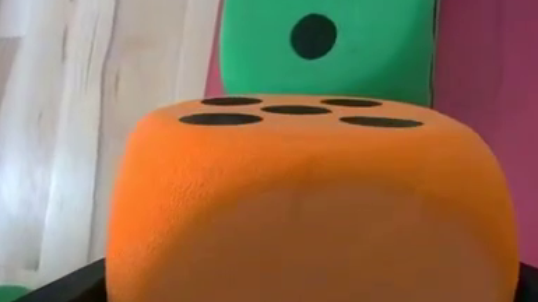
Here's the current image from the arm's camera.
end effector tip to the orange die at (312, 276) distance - 0.03 m
